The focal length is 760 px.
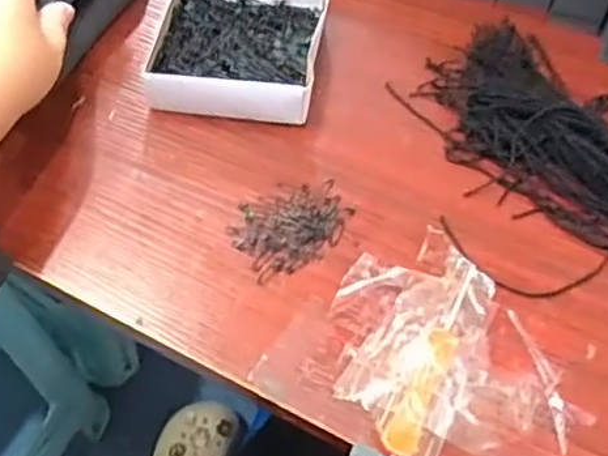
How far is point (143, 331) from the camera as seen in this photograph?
37.4 cm

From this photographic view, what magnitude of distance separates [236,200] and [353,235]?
0.066m

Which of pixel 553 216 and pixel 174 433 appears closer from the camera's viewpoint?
pixel 553 216

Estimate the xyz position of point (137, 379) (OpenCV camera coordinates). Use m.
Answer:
(-0.249, 0.224, 1.133)

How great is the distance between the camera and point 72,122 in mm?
445

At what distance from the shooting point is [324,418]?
35.3 centimetres

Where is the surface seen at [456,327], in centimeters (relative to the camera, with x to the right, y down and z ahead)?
(7.1, 4.7, 38.1)

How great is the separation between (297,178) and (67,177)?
13.1cm

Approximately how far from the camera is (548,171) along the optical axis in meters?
0.433

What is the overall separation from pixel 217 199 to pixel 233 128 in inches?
2.15

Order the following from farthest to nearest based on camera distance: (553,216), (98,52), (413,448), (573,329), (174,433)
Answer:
1. (174,433)
2. (98,52)
3. (553,216)
4. (573,329)
5. (413,448)

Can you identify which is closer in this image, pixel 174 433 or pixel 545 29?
pixel 545 29

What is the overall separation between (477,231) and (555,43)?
166mm

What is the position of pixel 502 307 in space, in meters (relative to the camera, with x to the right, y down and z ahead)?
(0.095, 0.038, 0.391)

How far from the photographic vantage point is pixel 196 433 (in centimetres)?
104.0

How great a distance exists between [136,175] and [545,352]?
0.748 ft

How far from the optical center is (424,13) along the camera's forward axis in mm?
518

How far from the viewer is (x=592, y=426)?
1.177ft

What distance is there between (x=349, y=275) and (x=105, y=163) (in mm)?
153

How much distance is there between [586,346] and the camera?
1.248 feet

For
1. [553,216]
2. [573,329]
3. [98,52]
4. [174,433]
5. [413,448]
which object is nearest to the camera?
[413,448]

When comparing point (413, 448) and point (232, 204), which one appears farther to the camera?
point (232, 204)

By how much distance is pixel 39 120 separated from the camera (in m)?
0.442
